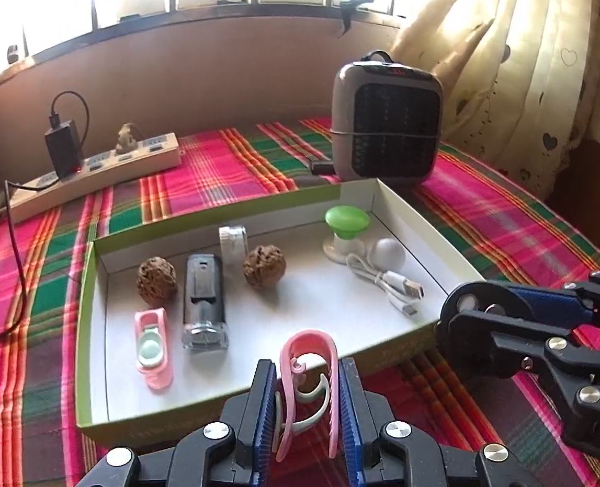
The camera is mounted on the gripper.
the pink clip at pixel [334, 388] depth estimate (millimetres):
100
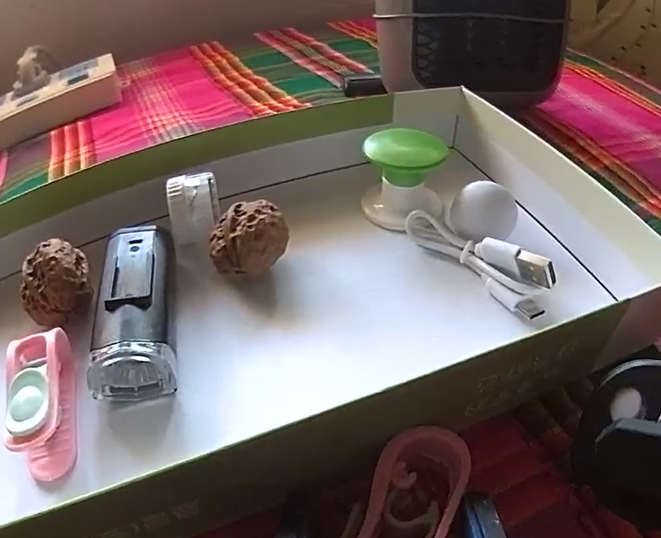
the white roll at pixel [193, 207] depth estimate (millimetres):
188
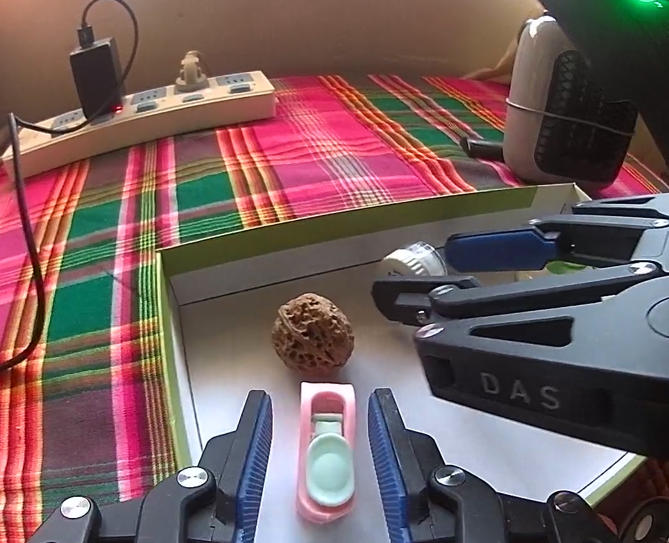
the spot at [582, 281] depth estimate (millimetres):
84
